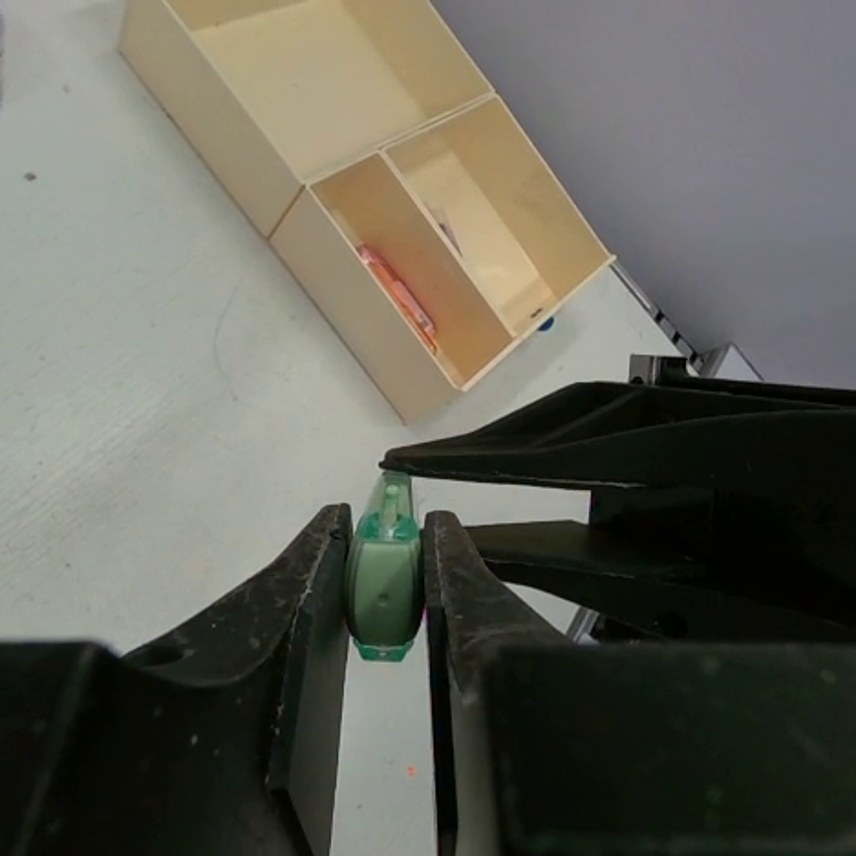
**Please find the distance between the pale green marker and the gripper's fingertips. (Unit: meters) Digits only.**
0.029

